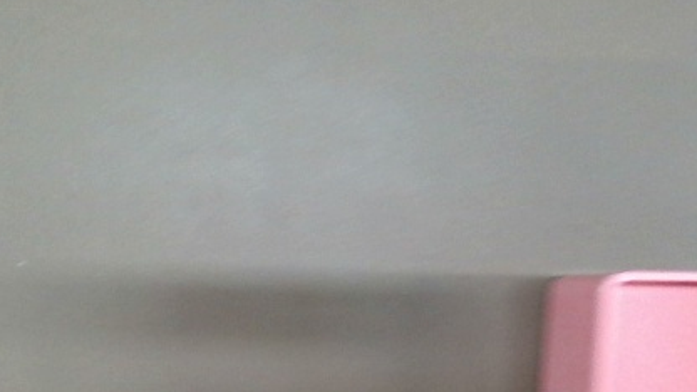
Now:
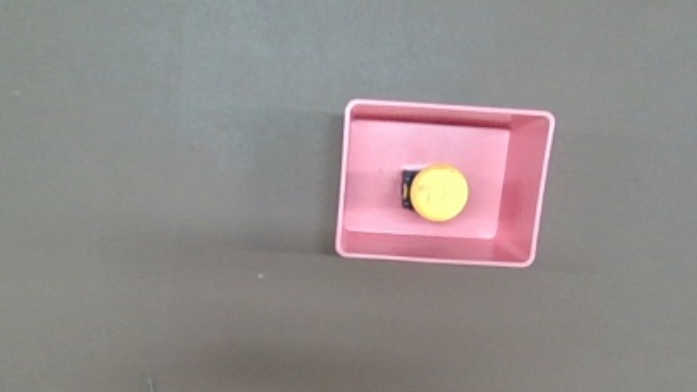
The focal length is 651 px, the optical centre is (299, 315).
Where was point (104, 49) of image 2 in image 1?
[167, 192]
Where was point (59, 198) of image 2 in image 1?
out of view
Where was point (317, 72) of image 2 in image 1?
[503, 216]
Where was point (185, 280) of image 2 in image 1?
out of view
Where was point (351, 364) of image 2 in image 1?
out of view
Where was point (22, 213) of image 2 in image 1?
out of view
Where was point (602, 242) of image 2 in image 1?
out of view
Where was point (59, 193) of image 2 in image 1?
out of view
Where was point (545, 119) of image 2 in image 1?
out of view
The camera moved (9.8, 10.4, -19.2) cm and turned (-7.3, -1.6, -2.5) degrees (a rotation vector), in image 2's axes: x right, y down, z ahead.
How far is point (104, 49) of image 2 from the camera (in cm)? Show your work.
In image 1: (167, 192)
Lens distortion: small
With the camera's turn undone = (167, 192) rotated by (7.3, 1.6, 2.5) degrees = (189, 99)
Parallax in x = 189 - 104 = 85 px
Pixels from centre = 189 - 299 = -110 px
Depth = (focal length * move right - pixels from centre * move ahead) / parallax = (651 * 9.8 - (-110) * (-19.2)) / 85 = (6379.8 - 2112) / 85 = 4267.8 / 85 = 50.2 cm
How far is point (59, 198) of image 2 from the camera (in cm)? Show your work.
In image 1: out of view, so can't triangulate
Estimated depth: about 52.4 cm
